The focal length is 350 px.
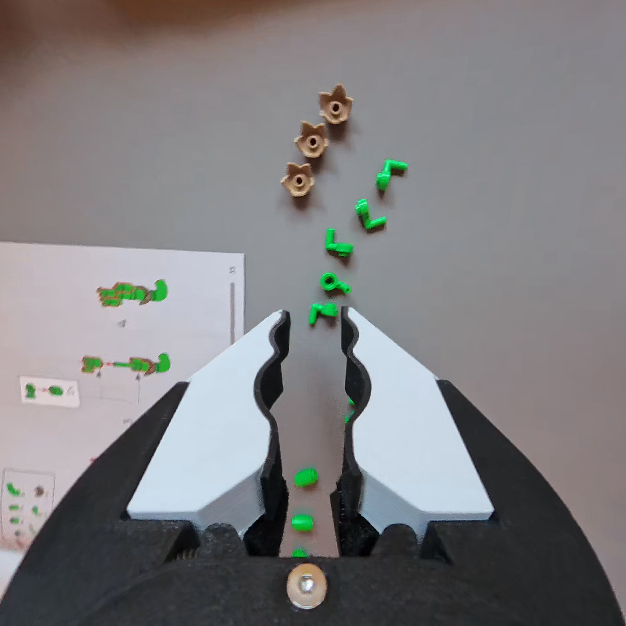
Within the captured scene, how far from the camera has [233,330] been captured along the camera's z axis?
18.0 cm

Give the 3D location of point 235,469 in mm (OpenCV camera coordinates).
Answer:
(-16, 33, 69)

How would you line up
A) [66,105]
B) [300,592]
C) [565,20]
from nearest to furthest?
[300,592]
[565,20]
[66,105]

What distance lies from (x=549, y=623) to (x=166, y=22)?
233mm

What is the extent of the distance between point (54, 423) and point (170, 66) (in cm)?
19.7

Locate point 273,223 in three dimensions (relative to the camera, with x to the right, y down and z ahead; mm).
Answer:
(-19, -41, 172)

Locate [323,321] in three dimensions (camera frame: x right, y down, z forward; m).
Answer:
(0.006, 0.006, 0.174)

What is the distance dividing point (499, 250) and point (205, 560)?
165 millimetres

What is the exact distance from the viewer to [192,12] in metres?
0.17

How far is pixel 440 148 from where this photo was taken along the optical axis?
0.16 m

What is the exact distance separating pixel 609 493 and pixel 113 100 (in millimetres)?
310

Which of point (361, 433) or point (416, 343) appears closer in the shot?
point (361, 433)

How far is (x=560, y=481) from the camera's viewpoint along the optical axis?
0.17m

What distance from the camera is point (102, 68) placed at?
6.83 inches

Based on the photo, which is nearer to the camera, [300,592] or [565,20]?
[300,592]

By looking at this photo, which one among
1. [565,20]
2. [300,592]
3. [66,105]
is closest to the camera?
[300,592]

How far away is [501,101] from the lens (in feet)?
0.51

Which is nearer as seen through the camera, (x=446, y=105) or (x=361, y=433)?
(x=361, y=433)

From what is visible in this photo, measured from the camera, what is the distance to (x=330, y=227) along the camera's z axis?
0.17 metres

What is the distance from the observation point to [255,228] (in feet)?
0.57

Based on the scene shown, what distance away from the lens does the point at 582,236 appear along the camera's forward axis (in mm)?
156

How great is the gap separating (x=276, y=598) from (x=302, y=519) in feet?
0.51

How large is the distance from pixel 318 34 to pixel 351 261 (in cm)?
9.6
